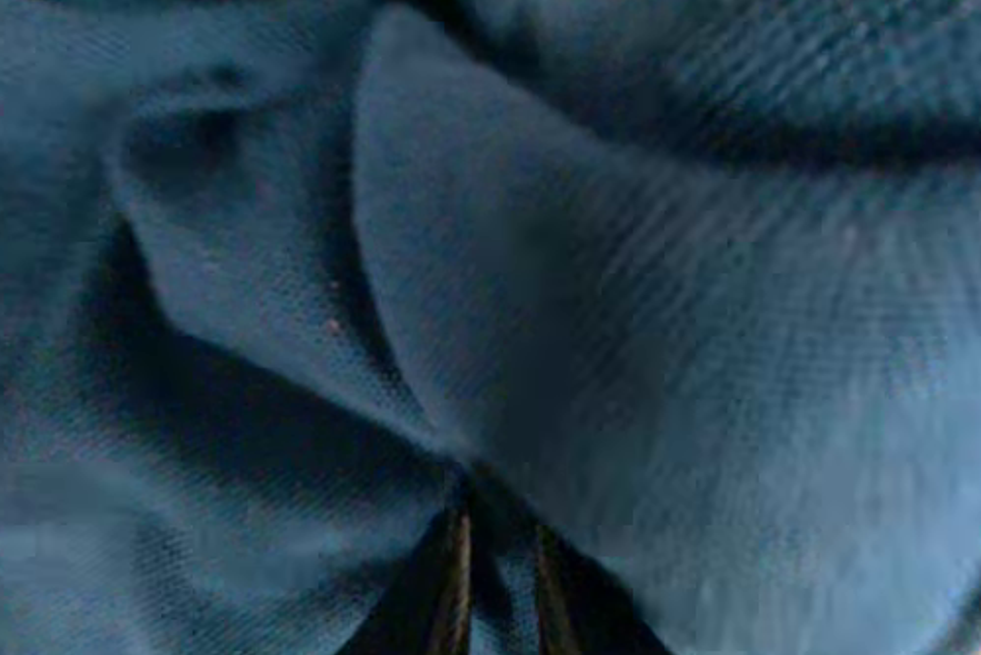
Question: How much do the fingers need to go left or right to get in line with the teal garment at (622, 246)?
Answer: I'd say 0.5 inches right.

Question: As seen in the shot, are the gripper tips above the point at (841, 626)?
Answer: Yes.

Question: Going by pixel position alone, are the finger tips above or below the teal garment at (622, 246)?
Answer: The finger tips appear below the teal garment at (622, 246) in the photo.

